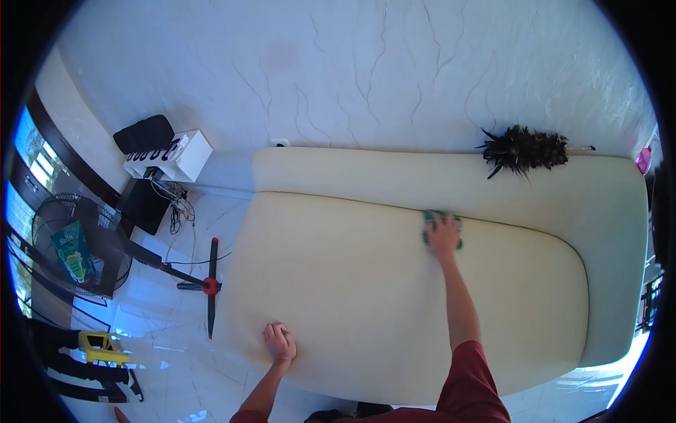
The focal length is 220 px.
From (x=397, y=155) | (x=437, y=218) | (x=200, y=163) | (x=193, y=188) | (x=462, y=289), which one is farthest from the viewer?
(x=193, y=188)

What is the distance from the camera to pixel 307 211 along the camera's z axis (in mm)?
786

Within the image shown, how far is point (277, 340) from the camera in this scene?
0.51 metres

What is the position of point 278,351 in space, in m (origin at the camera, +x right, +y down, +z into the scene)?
(-0.170, 0.380, 0.508)

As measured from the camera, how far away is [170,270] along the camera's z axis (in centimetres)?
72.2

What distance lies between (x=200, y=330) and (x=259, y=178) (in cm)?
95.5

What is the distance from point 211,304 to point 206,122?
0.93m

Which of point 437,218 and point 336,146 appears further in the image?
point 336,146

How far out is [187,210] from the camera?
1.25m

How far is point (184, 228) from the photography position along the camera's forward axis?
1.23m

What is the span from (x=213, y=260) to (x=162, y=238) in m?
0.62

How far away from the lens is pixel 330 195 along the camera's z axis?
789 millimetres

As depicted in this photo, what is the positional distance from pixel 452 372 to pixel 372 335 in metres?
0.29

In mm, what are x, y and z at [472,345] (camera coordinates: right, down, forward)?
(244, 234, 283)

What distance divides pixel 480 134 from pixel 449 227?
312 mm

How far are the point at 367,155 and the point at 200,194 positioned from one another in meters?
1.24

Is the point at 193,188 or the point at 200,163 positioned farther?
the point at 193,188

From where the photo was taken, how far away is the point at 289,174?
31.88 inches

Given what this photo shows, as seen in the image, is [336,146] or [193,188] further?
[193,188]

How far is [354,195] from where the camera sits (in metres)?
0.77

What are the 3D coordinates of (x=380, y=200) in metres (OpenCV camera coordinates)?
(0.147, -0.055, 0.747)

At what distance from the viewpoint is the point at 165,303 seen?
38.03 inches

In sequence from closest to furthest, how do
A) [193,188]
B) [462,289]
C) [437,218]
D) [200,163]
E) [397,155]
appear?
1. [462,289]
2. [437,218]
3. [397,155]
4. [200,163]
5. [193,188]
